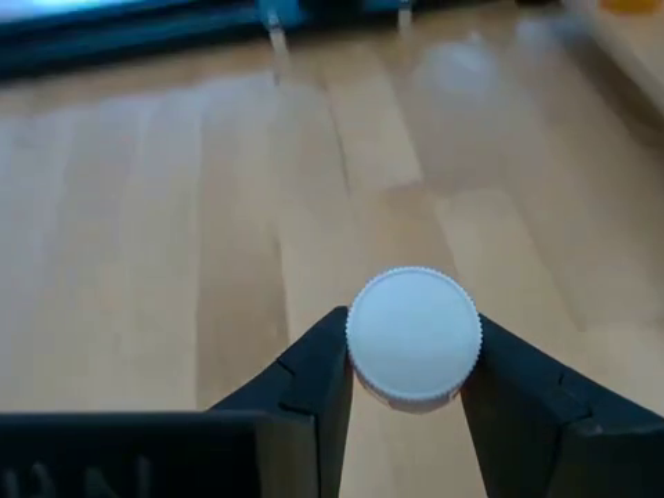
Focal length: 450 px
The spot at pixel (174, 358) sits 9.1 in from the camera.
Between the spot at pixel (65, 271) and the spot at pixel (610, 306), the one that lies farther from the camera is the spot at pixel (65, 271).
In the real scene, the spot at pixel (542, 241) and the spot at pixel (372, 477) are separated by 6.0 in, point to point.
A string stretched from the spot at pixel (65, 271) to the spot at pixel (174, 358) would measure 3.8 in.
